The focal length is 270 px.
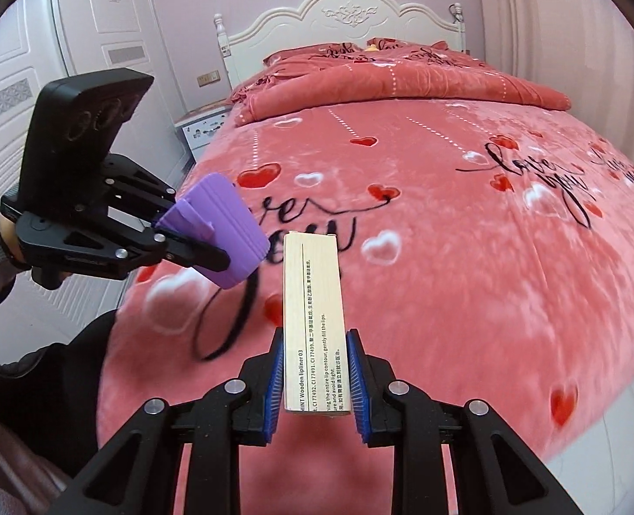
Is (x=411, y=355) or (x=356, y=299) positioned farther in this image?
(x=356, y=299)

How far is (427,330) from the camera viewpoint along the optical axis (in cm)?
21.4

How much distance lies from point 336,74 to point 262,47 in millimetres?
1223

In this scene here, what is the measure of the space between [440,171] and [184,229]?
404 mm

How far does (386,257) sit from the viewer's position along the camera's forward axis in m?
0.282

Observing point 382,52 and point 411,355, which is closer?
point 411,355

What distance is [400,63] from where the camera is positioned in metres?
0.742

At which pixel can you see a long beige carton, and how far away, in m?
(313,317), 0.114 m

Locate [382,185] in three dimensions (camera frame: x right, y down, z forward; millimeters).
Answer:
(99, -109, 387)

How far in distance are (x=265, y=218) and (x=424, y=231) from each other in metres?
0.215

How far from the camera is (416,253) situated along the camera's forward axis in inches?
10.94

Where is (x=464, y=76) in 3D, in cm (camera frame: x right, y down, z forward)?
(56.5, -70.4, 73.8)

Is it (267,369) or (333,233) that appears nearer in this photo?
(267,369)

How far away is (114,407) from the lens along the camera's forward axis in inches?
7.53

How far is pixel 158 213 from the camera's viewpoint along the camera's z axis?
0.552 feet

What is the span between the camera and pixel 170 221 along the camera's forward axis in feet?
0.499

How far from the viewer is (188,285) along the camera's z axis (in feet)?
0.980

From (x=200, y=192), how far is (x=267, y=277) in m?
0.150
